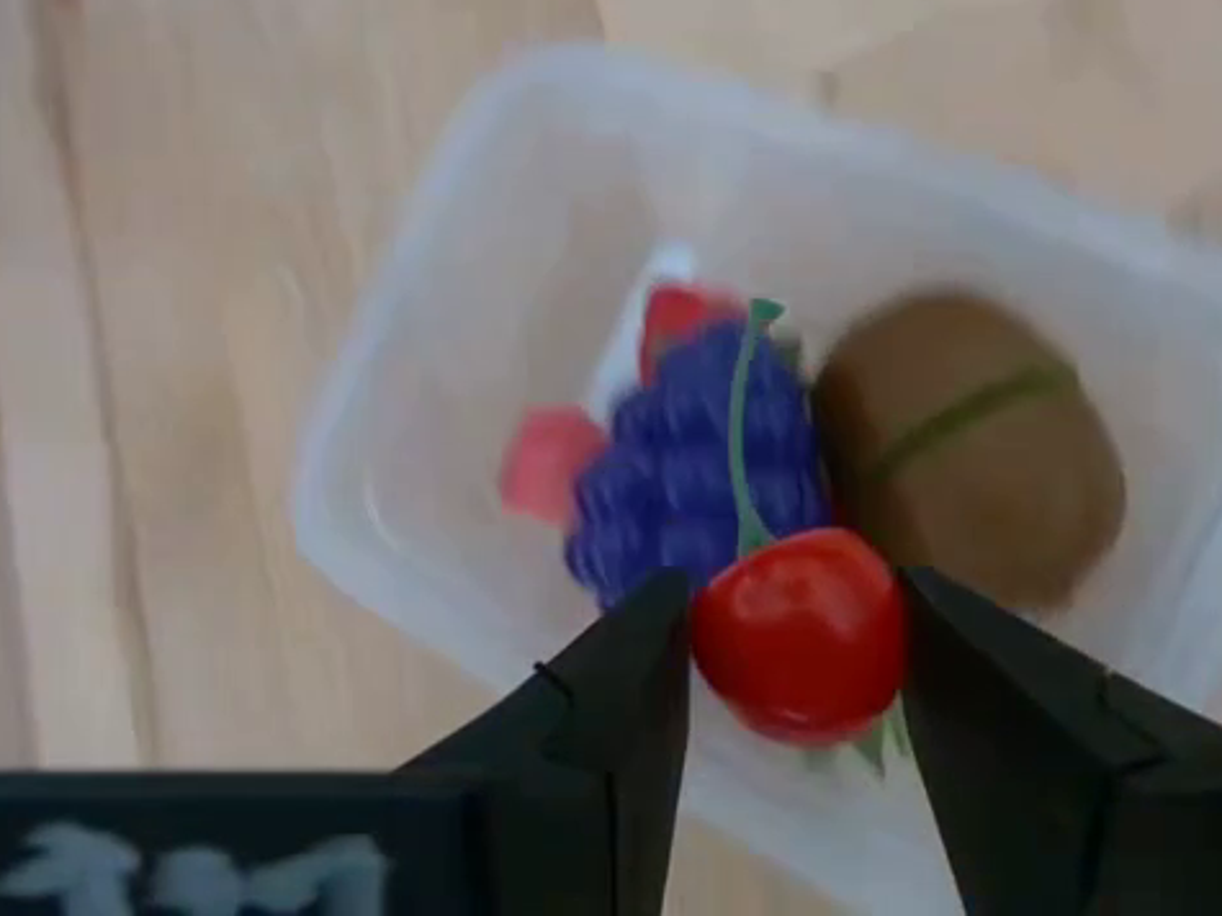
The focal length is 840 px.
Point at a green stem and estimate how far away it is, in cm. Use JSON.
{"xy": [1035, 379], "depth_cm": 14.6}
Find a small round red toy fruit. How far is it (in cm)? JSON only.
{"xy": [796, 616], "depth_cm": 9.0}
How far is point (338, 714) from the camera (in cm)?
22.5
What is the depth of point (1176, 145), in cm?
18.6
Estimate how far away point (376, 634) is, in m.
0.225
